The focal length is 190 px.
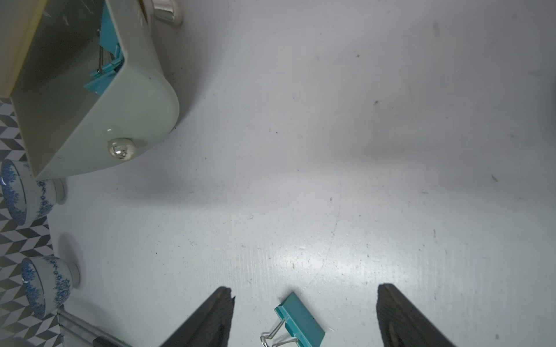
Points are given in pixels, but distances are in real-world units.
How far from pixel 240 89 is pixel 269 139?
0.058m

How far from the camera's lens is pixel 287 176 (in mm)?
187

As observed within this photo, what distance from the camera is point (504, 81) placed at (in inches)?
4.75

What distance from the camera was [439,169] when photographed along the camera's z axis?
138 mm

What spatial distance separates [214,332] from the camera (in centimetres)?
7.7

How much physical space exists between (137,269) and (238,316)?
19.6 cm

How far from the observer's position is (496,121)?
12.4cm

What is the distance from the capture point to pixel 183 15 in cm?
21.9

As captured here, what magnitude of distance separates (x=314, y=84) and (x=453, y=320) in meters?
0.202

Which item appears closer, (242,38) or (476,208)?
(476,208)

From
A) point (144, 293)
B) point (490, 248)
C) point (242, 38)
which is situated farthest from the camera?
point (144, 293)

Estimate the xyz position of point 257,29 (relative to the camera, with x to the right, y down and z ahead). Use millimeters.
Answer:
(-26, -132, 185)

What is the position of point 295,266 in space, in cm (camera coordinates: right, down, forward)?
(1.1, 8.1, 19.3)

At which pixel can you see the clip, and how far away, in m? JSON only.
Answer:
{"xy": [301, 321], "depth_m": 0.186}

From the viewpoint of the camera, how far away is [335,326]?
183 mm

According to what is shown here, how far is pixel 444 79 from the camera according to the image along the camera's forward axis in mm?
132

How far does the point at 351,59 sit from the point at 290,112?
63mm

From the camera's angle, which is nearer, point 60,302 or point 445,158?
point 445,158
